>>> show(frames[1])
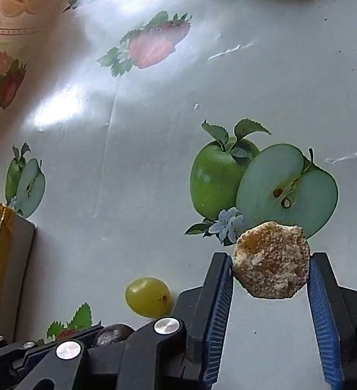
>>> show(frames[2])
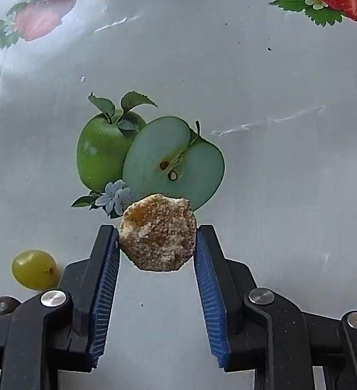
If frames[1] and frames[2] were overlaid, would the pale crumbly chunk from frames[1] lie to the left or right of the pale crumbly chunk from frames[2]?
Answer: right
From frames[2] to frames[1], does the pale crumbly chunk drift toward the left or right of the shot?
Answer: right
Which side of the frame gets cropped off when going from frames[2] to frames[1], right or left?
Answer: right
